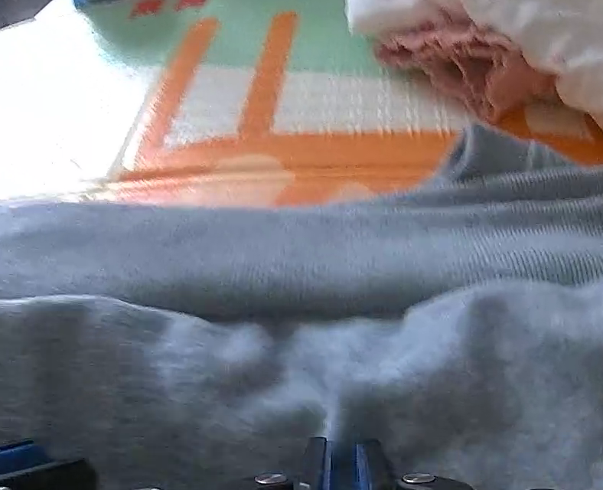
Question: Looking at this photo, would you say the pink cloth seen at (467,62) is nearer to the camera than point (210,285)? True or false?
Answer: false

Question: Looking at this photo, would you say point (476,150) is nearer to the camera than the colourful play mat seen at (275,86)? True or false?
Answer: true

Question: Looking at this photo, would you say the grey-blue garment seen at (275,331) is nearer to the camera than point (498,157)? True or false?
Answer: true

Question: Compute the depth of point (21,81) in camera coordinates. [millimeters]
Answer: about 457 millimeters

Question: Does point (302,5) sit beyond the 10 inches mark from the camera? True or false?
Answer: true

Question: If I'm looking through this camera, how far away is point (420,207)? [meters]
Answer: about 0.235 meters

